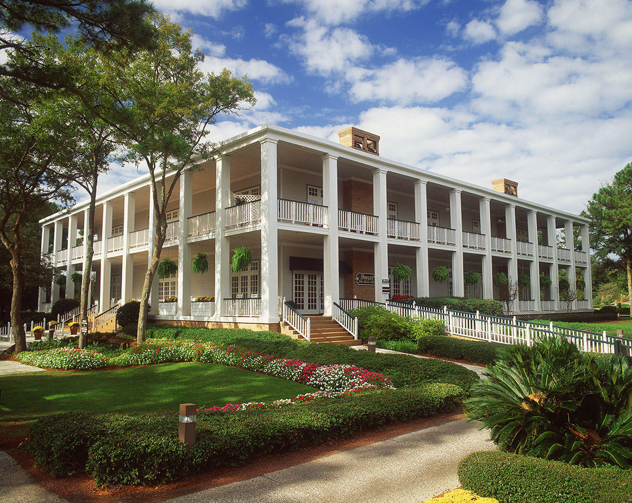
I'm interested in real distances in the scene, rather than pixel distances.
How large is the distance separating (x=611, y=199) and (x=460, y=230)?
23786 millimetres

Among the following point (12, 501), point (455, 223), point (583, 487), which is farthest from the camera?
point (455, 223)

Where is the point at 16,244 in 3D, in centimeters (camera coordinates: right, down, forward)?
(-1131, -26, 1664)

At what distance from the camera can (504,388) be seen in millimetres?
4707

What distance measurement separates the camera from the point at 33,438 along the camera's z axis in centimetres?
551

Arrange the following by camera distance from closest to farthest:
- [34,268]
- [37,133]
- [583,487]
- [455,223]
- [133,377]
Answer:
[583,487] < [133,377] < [37,133] < [455,223] < [34,268]

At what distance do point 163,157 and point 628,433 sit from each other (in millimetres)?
15515

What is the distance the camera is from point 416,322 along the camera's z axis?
1622 cm

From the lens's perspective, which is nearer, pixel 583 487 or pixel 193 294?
pixel 583 487

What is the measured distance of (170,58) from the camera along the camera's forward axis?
15.6 metres

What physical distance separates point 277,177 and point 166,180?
20.3 feet

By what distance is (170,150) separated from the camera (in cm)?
1466

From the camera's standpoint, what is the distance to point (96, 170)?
17.4 m

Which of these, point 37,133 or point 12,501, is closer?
point 12,501

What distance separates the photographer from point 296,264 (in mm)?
20578

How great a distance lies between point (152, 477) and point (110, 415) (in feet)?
6.47

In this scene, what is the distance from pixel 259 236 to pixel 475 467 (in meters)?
15.6

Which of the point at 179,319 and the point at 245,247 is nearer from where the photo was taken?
the point at 245,247

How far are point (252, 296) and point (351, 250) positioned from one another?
561 cm

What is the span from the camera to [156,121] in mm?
15438

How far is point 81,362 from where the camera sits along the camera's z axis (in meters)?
13.8

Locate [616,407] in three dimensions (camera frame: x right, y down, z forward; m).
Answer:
(2.93, 1.52, 4.29)

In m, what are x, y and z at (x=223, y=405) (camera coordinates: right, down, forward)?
(-1.79, 2.95, 8.48)
